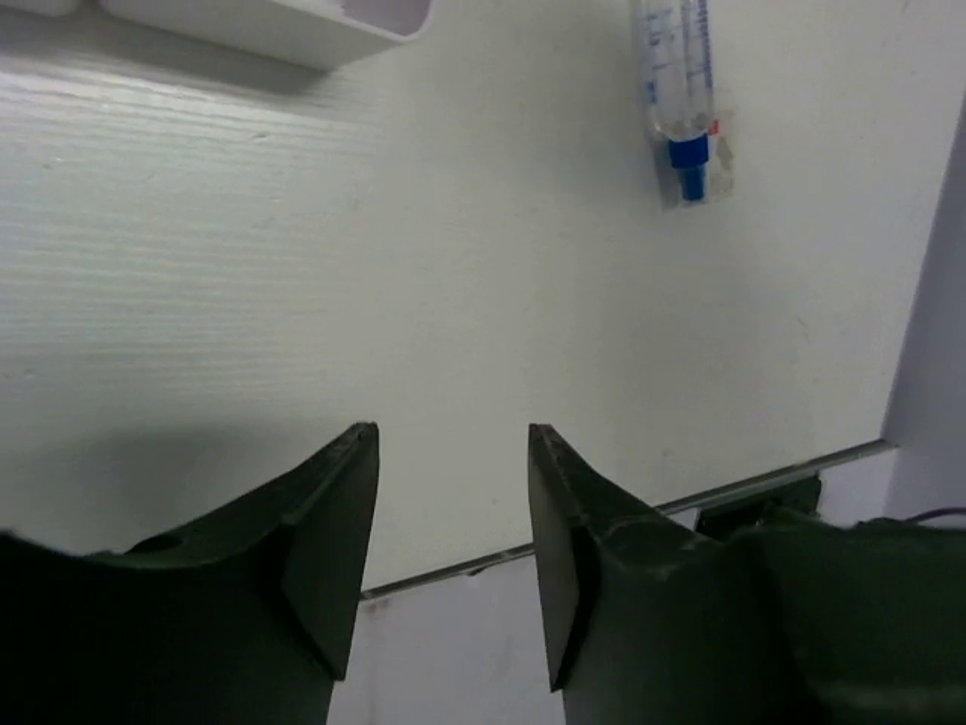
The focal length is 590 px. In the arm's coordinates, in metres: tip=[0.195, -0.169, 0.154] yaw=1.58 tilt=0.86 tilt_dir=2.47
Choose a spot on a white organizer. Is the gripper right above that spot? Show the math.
White organizer: at (317, 33)
Where the gripper would land: (272, 340)
Gap right in the image ≈ 0.007 m
Gap up in the image ≈ 0.112 m
Image right, in the arm's axes = (cos(yaw), sin(yaw)) = (cos(1.58), sin(1.58)) = (-0.009, 1.000)
Image up, in the arm's axes = (-sin(yaw), cos(yaw)) = (-1.000, -0.009)
Move = gap right · image right + gap up · image up = 0.007 · (-0.009, 1.000) + 0.112 · (-1.000, -0.009) = (-0.112, 0.006) m
Target = tip + move = (0.195, -0.169) + (-0.112, 0.006) = (0.083, -0.163) m
Length of the move = √((-0.112)² + 0.006²) = 0.112 m
Lined up (within 0.02 m)? 0.112 ≥ 0.02, so no
